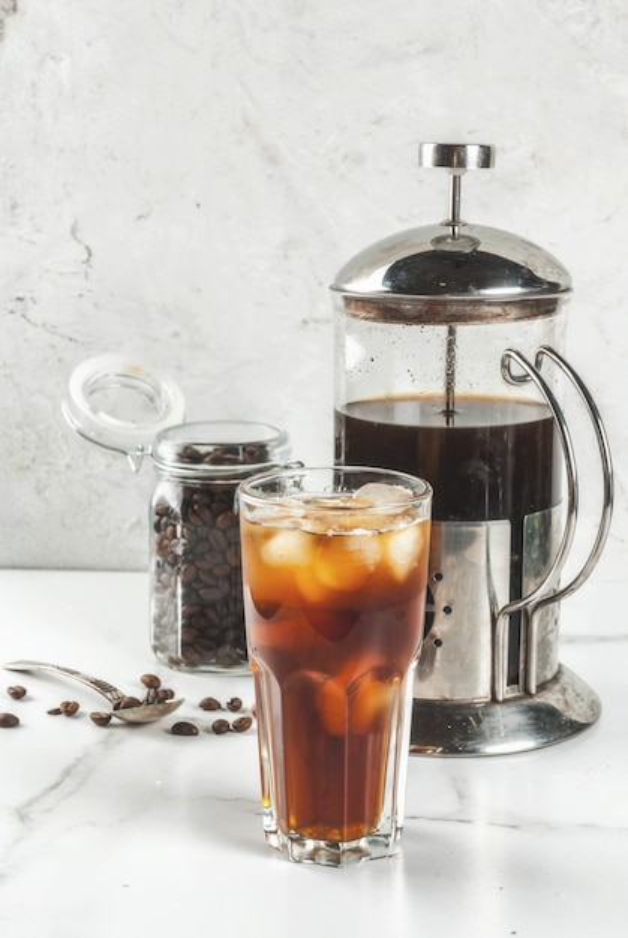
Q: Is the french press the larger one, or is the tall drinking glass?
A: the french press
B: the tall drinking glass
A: A
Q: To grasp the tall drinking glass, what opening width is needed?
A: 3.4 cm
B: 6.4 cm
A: B
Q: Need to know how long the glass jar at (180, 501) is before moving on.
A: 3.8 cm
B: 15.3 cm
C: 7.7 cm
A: B
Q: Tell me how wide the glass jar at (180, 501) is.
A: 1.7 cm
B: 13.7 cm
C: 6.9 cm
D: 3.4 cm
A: C
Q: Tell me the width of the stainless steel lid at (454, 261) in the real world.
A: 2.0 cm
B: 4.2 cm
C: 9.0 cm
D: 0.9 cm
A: C
